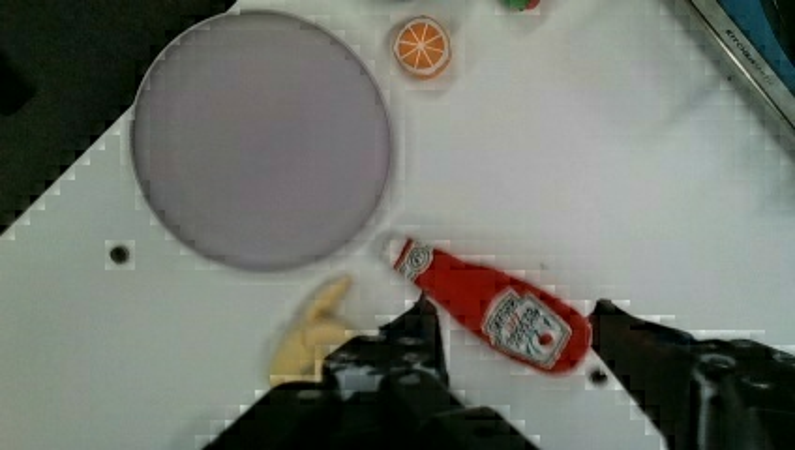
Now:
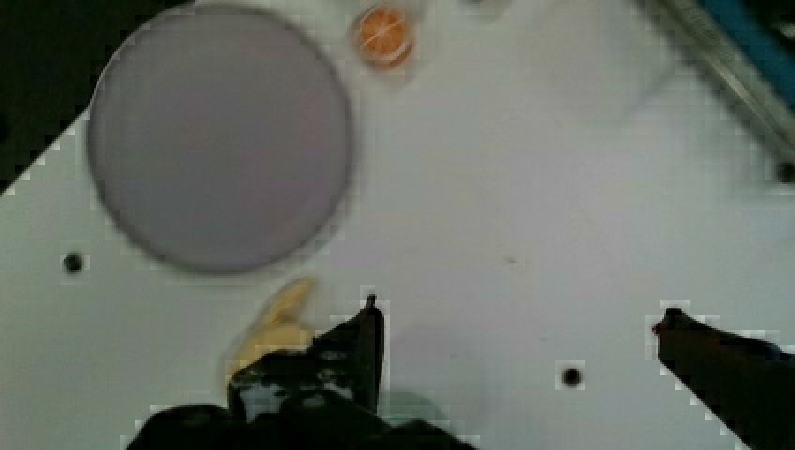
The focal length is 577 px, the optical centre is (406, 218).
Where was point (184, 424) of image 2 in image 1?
on the gripper
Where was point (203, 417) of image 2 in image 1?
on the gripper
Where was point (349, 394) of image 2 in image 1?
on the gripper
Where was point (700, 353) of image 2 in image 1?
on the gripper
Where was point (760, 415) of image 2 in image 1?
on the gripper
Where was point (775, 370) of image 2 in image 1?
on the gripper
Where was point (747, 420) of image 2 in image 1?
on the gripper
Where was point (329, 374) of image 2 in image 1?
on the gripper
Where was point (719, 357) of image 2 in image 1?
on the gripper
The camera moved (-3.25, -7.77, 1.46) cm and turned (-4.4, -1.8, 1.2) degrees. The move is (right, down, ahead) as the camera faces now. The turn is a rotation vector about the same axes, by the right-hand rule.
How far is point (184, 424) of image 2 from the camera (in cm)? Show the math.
In image 1: it moves with the camera, so can't triangulate
Depth ≈ 9.4 cm
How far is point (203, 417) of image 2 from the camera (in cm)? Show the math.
In image 1: it moves with the camera, so can't triangulate
Depth ≈ 9.5 cm
